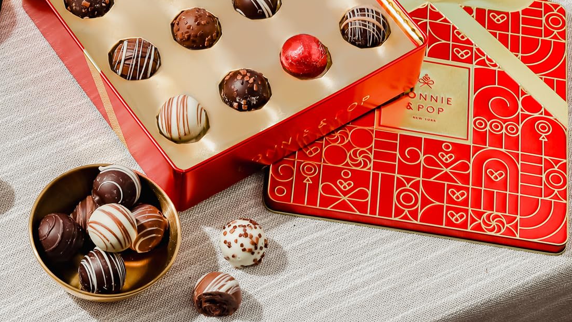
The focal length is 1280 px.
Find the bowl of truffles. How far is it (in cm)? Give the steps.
Pixel: (104, 232)
Endpoints: (29, 221), (178, 243)
Size in pixels = √((178 - 29)² + (243 - 221)²) = 151 px
Physical size ≈ 8.4 cm
Depth = focal length · physical size / size in pixels = 1280 · 8.4 / 151 = 71.2 cm
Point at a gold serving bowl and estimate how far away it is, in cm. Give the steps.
Pixel: (132, 261)
Endpoints: (35, 203), (171, 264)
Size in pixels = √((171 - 35)² + (264 - 203)²) = 149 px
Physical size ≈ 8.4 cm
Depth = focal length · physical size / size in pixels = 1280 · 8.4 / 149 = 72.2 cm
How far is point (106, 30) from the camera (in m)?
0.784
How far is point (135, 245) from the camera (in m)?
0.709
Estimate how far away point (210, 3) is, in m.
0.800
